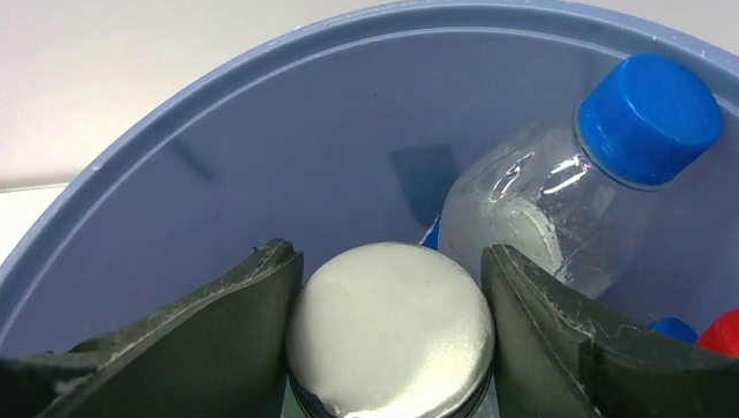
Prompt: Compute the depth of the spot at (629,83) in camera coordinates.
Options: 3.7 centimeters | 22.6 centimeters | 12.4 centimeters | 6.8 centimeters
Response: 12.4 centimeters

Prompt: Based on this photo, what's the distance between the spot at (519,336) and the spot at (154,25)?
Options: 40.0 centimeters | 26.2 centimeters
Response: 40.0 centimeters

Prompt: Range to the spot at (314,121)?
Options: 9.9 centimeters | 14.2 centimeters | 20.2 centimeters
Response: 20.2 centimeters

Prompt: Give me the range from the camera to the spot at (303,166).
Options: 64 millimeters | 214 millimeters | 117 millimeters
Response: 214 millimeters

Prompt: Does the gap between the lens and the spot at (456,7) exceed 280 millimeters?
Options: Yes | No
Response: No

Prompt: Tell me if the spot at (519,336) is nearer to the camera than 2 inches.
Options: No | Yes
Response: No

